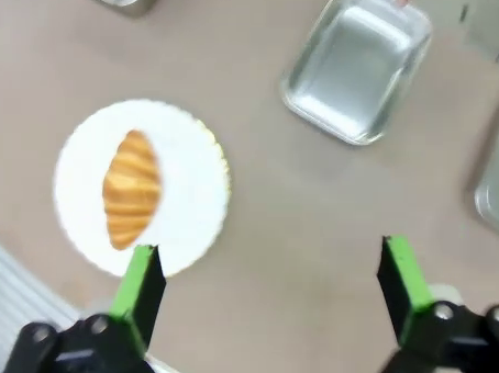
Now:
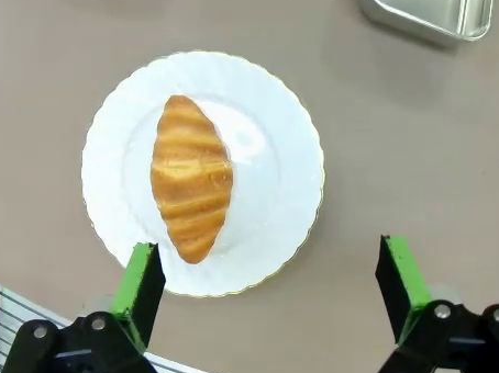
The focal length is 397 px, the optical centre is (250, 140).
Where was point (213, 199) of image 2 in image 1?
[141, 208]
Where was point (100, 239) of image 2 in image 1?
[59, 215]
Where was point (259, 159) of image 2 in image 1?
[182, 190]
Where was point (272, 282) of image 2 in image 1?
[170, 281]
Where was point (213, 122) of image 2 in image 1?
[156, 155]
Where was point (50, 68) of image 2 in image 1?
[58, 83]
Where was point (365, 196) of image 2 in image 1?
[253, 238]
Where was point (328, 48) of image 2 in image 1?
[255, 122]
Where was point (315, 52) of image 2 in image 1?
[245, 122]
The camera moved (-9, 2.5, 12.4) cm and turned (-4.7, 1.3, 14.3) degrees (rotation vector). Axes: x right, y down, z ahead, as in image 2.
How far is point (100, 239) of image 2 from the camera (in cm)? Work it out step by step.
Match in image 1: (59, 215)
Lens distortion: too large to triangulate
Depth ~ 36.5 cm
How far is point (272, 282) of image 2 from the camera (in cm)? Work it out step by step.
Match in image 1: (170, 281)
Lens distortion: too large to triangulate
Depth ~ 35.8 cm
